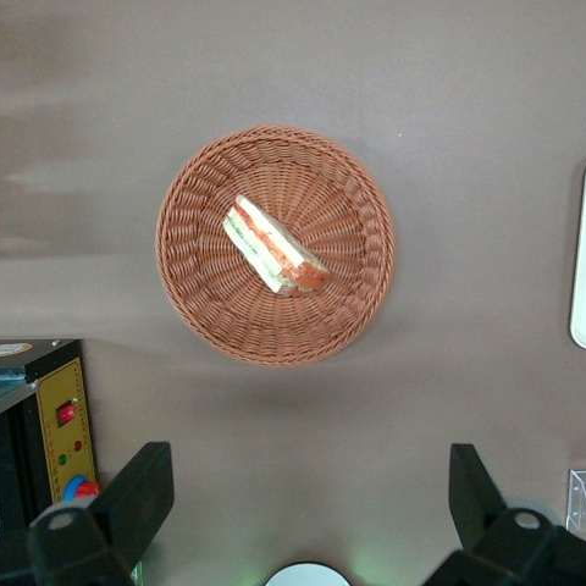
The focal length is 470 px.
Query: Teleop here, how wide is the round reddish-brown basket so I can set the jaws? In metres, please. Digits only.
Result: 0.290
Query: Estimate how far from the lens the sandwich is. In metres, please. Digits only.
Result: 0.526
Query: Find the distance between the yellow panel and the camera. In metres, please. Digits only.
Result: 0.593
